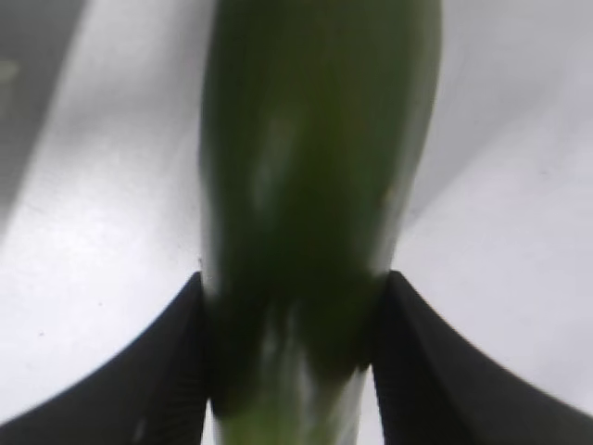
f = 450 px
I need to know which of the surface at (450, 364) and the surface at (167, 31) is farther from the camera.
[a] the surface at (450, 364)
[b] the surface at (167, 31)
b

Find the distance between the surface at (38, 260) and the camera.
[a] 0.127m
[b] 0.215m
a

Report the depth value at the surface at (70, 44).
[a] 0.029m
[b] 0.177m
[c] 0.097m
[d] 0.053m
c

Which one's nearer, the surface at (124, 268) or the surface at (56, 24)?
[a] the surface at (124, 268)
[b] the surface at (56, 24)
b

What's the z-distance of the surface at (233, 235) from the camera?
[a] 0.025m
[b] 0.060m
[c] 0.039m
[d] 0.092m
d

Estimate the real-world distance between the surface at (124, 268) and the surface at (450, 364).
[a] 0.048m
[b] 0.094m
b

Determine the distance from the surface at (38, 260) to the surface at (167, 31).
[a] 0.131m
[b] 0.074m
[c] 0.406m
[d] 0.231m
b

